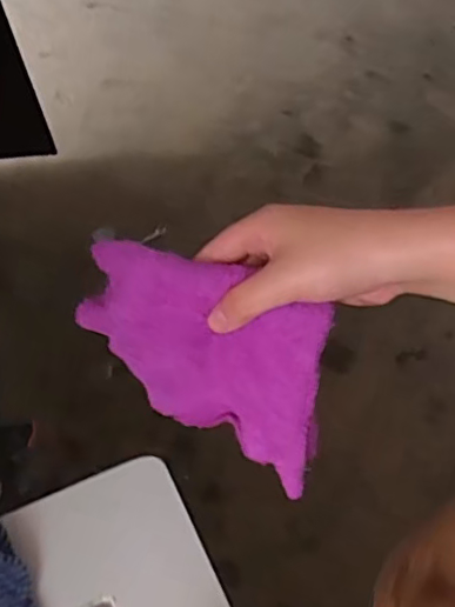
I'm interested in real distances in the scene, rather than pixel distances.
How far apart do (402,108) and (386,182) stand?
0.185 meters

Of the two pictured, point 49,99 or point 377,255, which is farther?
point 49,99

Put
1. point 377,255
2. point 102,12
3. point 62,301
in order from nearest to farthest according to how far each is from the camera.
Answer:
point 377,255 → point 62,301 → point 102,12

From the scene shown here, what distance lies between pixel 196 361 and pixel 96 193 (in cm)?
136.6

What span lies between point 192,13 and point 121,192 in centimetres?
55.2

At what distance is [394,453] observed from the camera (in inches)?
54.53

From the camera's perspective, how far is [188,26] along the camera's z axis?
197.1cm

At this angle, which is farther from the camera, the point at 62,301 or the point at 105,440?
the point at 62,301

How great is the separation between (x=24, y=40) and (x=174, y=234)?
619 millimetres

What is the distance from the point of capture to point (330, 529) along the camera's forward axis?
48.97 inches

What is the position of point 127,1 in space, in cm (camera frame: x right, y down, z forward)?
(-26.0, -77.5, 199.9)

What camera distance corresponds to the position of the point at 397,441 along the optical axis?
1.386m

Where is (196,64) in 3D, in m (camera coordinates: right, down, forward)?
(-0.077, -0.594, 1.912)

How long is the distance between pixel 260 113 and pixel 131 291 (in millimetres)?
1496

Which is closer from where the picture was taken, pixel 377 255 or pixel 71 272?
pixel 377 255

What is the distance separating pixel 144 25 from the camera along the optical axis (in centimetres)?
196.0

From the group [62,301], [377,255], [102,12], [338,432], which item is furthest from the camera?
[102,12]

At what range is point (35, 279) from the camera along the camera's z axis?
5.683ft

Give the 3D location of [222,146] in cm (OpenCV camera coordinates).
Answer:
(-1.1, -37.2, 180.3)

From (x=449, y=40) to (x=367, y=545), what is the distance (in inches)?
49.92

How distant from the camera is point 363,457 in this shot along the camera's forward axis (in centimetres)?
137.7

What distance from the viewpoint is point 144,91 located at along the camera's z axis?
6.027 ft

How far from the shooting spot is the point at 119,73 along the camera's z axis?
1.846 metres
